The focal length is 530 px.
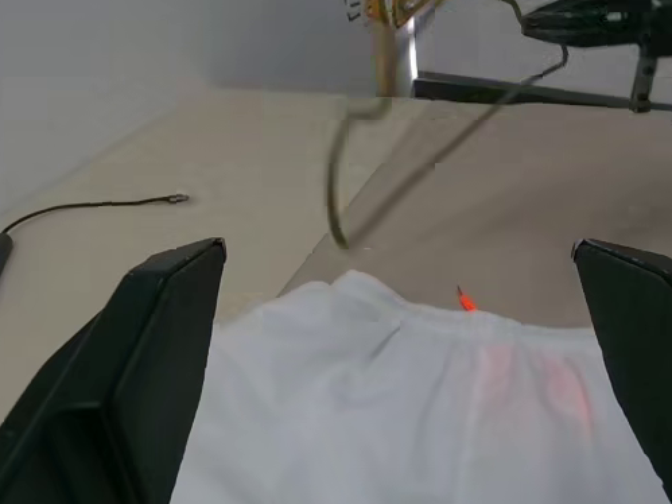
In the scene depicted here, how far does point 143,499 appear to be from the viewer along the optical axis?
0.071 meters

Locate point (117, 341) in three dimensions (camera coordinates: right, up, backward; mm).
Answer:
(-27, -11, -67)

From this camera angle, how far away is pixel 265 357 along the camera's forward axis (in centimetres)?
36.9

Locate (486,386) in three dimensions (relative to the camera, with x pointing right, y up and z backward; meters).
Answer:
(0.092, -0.082, -0.328)

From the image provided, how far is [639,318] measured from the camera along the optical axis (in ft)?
0.272

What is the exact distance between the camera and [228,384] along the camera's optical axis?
355mm

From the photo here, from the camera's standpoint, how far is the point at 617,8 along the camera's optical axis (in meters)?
0.295

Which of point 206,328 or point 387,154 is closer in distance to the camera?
point 206,328

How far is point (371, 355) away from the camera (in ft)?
1.178

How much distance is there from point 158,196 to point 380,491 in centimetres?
44.6

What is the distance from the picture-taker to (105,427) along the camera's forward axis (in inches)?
2.43

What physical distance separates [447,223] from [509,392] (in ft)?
0.684

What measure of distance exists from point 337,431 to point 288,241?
0.741ft

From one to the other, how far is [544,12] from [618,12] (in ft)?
0.134

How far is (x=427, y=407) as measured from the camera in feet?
1.052

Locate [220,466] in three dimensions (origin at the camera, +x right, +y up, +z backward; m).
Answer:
(-0.066, -0.122, -0.306)

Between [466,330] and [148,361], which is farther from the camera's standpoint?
[466,330]

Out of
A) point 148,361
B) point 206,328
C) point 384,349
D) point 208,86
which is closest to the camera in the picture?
point 148,361

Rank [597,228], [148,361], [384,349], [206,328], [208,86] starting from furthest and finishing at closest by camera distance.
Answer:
[208,86]
[597,228]
[384,349]
[206,328]
[148,361]

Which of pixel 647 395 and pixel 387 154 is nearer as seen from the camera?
pixel 647 395

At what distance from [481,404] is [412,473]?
0.199ft

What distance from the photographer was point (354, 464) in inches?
11.67

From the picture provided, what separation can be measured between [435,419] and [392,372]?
0.145 feet
